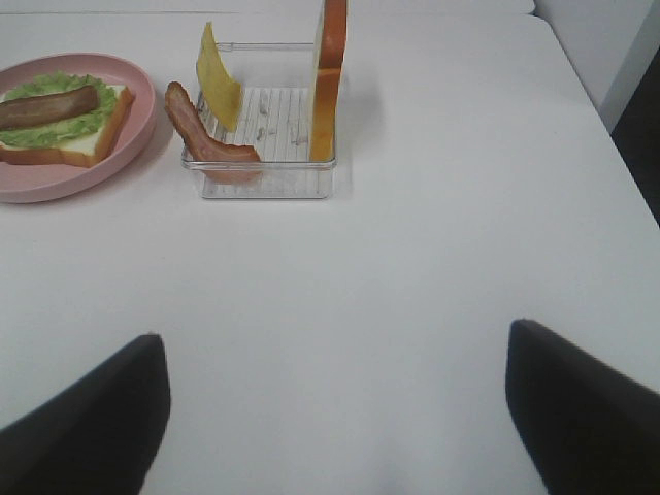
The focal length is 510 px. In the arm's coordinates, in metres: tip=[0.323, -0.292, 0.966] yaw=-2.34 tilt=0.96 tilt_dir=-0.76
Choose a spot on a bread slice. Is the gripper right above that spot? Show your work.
Bread slice: at (84, 152)
Where the gripper would land: below the image
Gap right in the image ≈ -0.222 m
Gap up in the image ≈ 0.289 m
Image right, in the arm's axes = (cos(yaw), sin(yaw)) = (cos(-2.34), sin(-2.34)) = (-0.696, -0.718)
Image up, in the arm's axes = (-sin(yaw), cos(yaw)) = (0.718, -0.696)
Move = gap right · image right + gap up · image up = -0.222 · (-0.696, -0.718) + 0.289 · (0.718, -0.696) = (0.362, -0.042) m
Target = tip + move = (0.323, -0.292) + (0.362, -0.042) = (0.685, -0.334) m
Distance to move = √(0.362² + (-0.042)²) = 0.364 m
Lined up (within 0.02 m)? 0.364 ≥ 0.02, so no
